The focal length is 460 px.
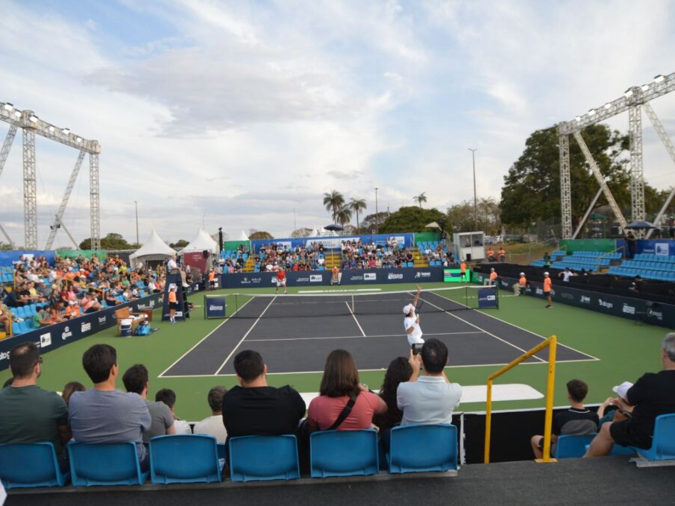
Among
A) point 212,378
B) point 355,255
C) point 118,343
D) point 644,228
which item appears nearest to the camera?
point 212,378

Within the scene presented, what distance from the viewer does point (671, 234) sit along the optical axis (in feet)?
103

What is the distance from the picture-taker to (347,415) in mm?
4238

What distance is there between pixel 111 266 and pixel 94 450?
3449cm

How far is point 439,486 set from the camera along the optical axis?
391 cm

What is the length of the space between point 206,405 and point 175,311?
13.6m

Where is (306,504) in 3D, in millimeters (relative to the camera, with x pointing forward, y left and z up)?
(3695, 251, -2019)

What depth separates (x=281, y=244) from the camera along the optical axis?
168 ft

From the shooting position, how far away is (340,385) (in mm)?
4343

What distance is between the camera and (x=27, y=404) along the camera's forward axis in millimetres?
4208

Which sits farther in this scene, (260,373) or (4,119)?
(4,119)

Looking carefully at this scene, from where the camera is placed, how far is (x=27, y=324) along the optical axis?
57.5ft

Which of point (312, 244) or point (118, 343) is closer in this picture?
point (118, 343)

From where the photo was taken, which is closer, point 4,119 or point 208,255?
point 4,119

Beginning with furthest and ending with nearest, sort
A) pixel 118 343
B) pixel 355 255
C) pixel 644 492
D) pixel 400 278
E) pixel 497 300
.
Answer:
1. pixel 355 255
2. pixel 400 278
3. pixel 497 300
4. pixel 118 343
5. pixel 644 492

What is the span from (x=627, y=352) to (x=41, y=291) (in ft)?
82.9

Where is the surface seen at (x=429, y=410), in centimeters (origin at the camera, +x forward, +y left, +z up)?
(442, -88, -152)

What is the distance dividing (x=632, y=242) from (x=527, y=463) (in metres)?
33.7

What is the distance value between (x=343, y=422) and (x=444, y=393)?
39.7 inches

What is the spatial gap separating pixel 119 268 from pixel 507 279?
2891cm

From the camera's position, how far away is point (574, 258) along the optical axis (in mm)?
37515

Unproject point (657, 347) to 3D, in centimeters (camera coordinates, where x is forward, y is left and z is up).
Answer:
(1395, -973, -288)

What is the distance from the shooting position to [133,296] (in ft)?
85.7
